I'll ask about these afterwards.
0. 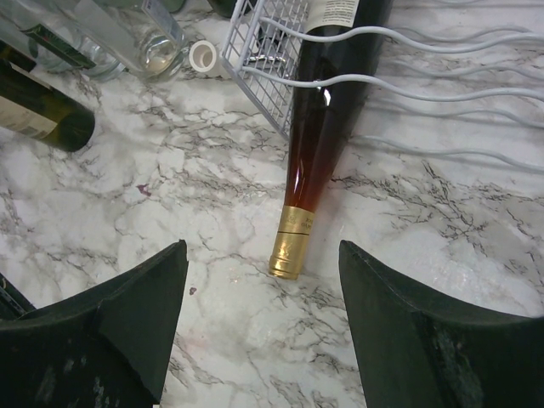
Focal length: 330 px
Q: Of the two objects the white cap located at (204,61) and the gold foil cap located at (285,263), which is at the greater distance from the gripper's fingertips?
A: white cap
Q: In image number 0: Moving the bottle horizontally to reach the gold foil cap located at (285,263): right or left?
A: right
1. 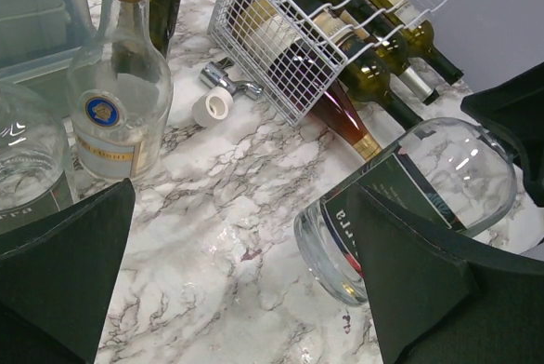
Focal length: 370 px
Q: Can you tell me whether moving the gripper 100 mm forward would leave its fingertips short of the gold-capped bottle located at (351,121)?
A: Yes
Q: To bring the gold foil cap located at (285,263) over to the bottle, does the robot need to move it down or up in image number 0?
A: up
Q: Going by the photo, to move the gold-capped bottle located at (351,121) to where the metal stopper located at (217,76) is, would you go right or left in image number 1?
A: left
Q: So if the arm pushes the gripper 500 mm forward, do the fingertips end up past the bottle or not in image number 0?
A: Yes
